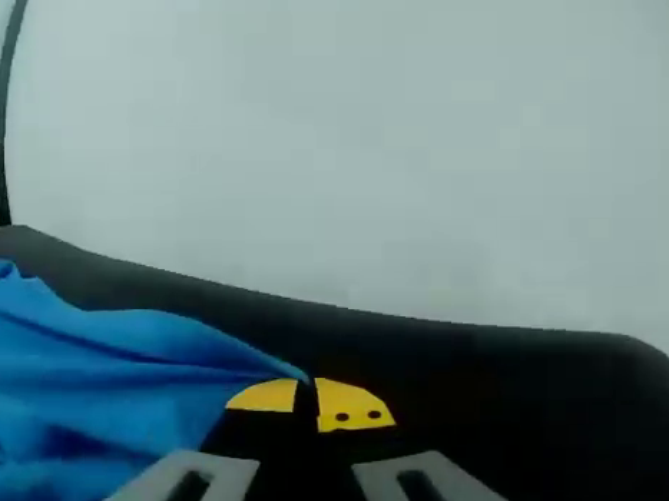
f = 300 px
Question: How far away does point <232, 156> sit from the point where this was shot? (Unit: inches)
Answer: 8 inches

Question: In three-dimensional space, how far apart are point <540, 321> and point <234, 299>? (Unit: inches)
Answer: 9 inches

Question: Could you tell me how far apart point <360, 132> and point <527, 73> really are? (Unit: inches)
Answer: 5 inches

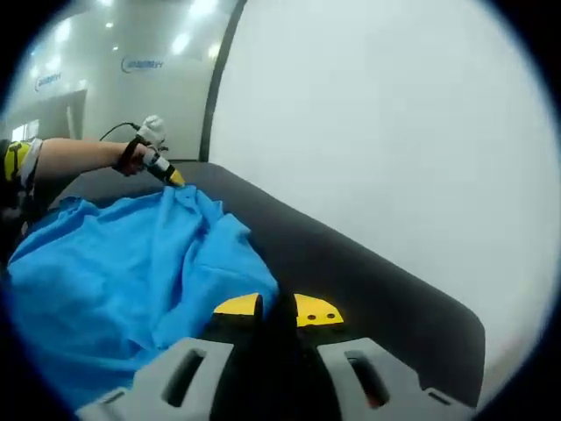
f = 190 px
Question: How far away does point <339, 110> sit from the point where this was shot? (Unit: inches)
Answer: 14 inches

Question: In three-dimensional space, how far apart are point <223, 166> and point <348, 254>? (Unit: inches)
Answer: 27 inches

Question: Could you tell me how far apart point <220, 316> and point <344, 147> really are? (Unit: inches)
Answer: 15 inches

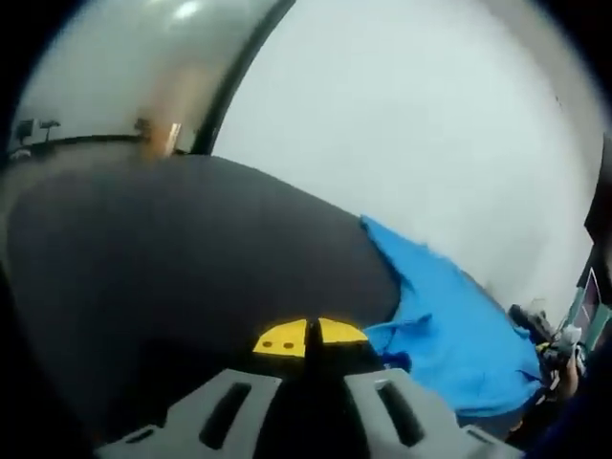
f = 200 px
Question: How far away does point <459, 142> sit from the point where this was shot? (Unit: inches)
Answer: 22 inches

Question: In three-dimensional space, how far apart are point <433, 258> and point <463, 260>? (Unit: inches)
Answer: 15 inches

Question: Could you tell me how far apart point <475, 219> and point <427, 222> really are? (Unit: inches)
Answer: 10 inches

